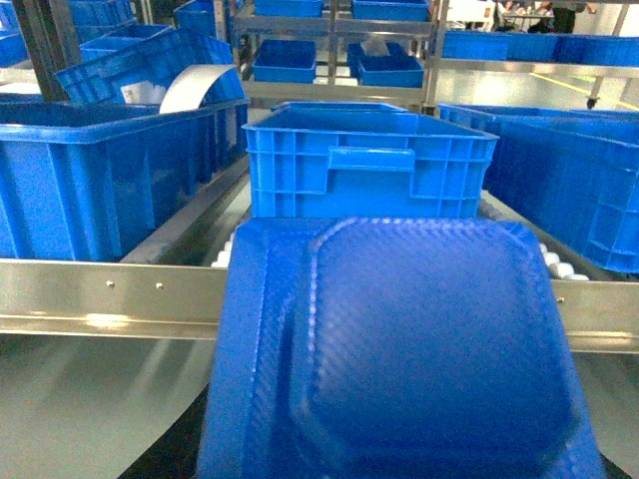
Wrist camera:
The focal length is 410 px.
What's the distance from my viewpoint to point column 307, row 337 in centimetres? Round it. 6 cm or so.
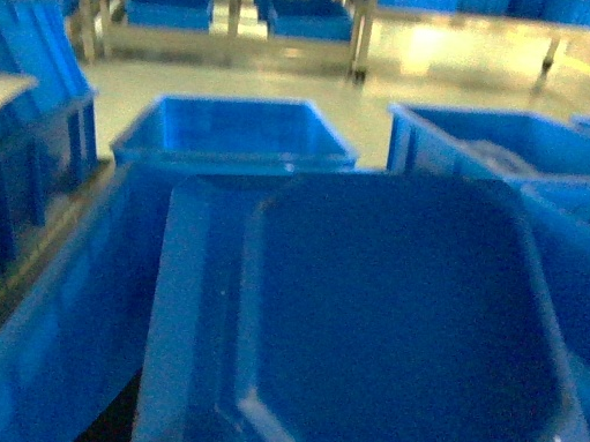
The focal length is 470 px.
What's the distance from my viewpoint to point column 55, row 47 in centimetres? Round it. 77 cm or so.
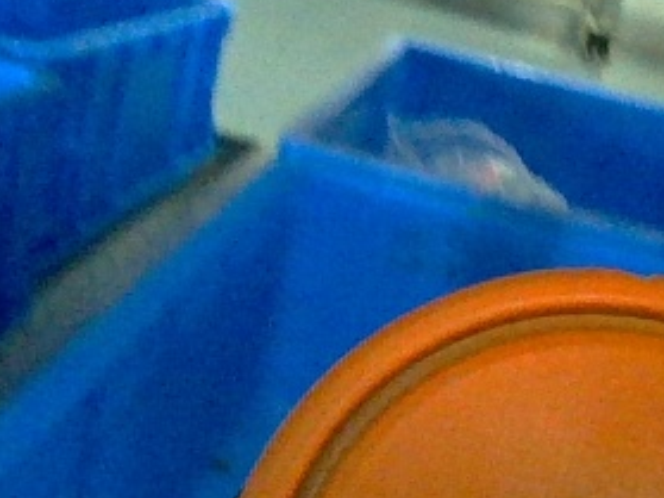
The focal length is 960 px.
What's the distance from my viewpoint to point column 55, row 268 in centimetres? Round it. 71 cm or so.
